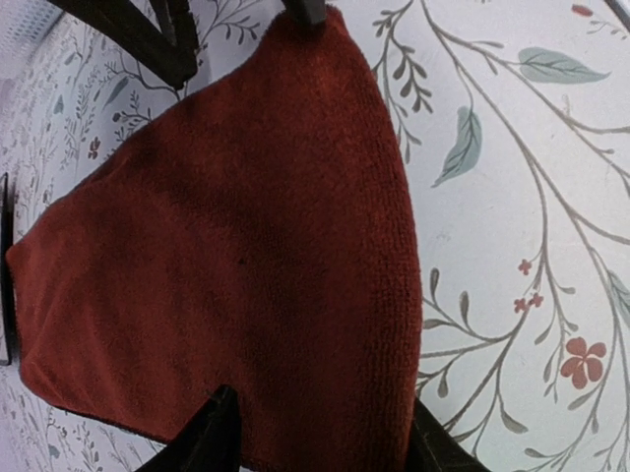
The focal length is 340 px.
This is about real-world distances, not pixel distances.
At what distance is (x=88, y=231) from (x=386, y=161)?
0.154m

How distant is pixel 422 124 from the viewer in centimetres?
10.1

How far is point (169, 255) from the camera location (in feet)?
0.412

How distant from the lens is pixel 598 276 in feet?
0.238

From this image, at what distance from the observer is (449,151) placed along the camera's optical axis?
0.316ft

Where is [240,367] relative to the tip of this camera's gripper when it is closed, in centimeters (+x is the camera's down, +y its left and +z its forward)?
(-0.5, 2.5, 1.4)

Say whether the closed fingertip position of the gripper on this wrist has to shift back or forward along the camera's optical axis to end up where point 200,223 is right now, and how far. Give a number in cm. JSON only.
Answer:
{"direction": "forward", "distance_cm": 2.5}

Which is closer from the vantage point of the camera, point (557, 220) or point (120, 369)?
point (557, 220)

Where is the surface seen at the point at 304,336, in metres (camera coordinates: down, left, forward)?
(0.032, 0.002, 0.097)

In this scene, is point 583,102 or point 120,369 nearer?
point 583,102

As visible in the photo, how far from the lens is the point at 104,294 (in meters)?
0.143

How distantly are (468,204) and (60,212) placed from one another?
0.213 meters

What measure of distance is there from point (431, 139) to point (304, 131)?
0.133 ft

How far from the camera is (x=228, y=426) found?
0.268 ft

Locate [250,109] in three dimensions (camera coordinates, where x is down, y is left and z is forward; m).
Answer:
(-0.045, 0.023, 0.117)

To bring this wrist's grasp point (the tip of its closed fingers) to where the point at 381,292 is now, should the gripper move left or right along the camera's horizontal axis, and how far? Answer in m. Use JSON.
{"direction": "right", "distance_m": 0.017}

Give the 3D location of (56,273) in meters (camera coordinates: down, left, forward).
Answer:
(0.027, 0.161, 0.169)

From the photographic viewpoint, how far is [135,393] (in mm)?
129

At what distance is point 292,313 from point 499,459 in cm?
8.3

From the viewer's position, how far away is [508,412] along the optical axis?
0.079m

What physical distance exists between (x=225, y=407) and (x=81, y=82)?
0.936ft

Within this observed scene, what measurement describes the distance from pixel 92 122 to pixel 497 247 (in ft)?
0.827

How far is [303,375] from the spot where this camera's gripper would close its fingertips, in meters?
0.009

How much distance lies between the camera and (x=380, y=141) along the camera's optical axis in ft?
0.305
